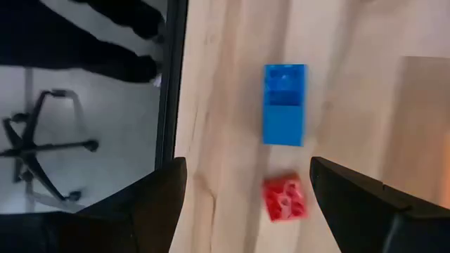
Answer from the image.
Input: Horizontally, is the red block at (283, 195) to the left or right of the gripper in the frame? Answer in JSON.
Output: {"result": "right"}
Input: Please determine whether the blue block at (285, 76) is within 0.2m of the gripper's fingertips in straight-line distance. Answer in JSON.
Output: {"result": true}
Input: down or up in the image to keep the gripper away from the red block at (283, 195)? Answer in JSON.
Output: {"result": "up"}
Input: Will the fingertips go beyond the red block at (283, 195) if the gripper is pushed forward 0.09m? Answer in JSON.
Output: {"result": true}
